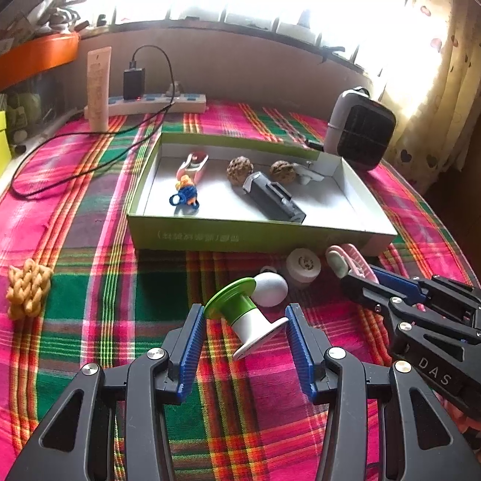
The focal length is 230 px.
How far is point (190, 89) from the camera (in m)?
0.464
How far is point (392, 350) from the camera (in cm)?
9.3
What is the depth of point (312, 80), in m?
0.503
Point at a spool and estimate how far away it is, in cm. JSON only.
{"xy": [231, 303], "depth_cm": 11.2}
